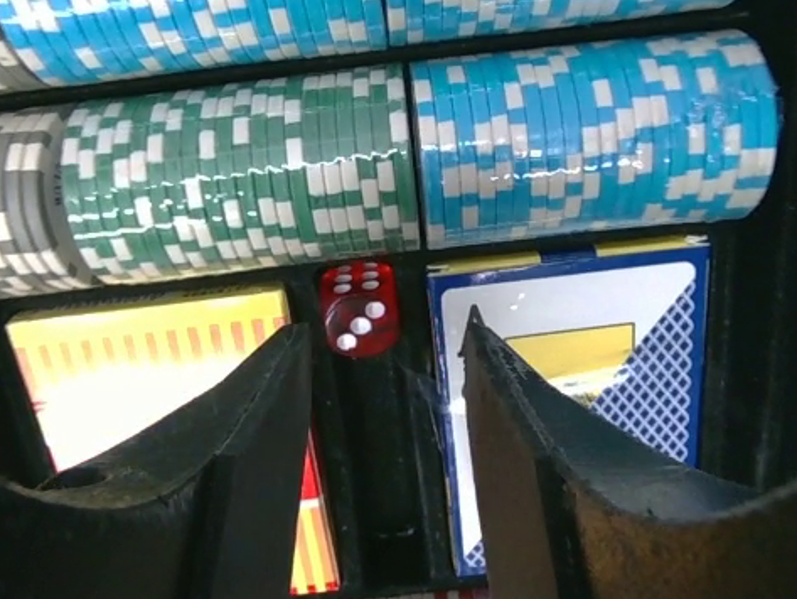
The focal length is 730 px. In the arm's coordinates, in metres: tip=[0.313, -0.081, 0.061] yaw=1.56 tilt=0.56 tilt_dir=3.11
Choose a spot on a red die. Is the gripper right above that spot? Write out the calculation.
Red die: at (356, 286)
Where the gripper would land: (382, 337)
Offset right in the picture ≈ -0.006 m
Offset up in the picture ≈ 0.013 m
Picture right, in the arm's axes = (cos(yaw), sin(yaw)) = (cos(1.56), sin(1.56)) = (0.011, 1.000)
Picture up, in the arm's axes = (-sin(yaw), cos(yaw)) = (-1.000, 0.011)
Move = offset right × picture right + offset up × picture up = -0.006 × (0.011, 1.000) + 0.013 × (-1.000, 0.011) = (-0.013, -0.006) m
Target = tip + move = (0.313, -0.081) + (-0.013, -0.006) = (0.300, -0.087) m
Distance to move = √((-0.013)² + (-0.006)²) = 0.014 m
Lined up (within 0.02 m)? 0.014 < 0.02, so yes
